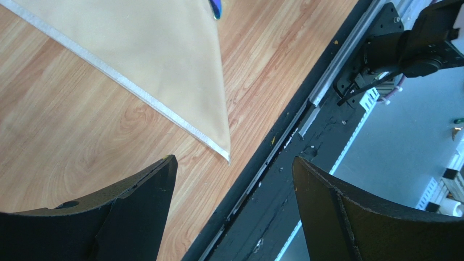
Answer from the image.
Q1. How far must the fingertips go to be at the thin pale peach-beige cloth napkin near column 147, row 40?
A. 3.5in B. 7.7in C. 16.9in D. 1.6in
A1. B

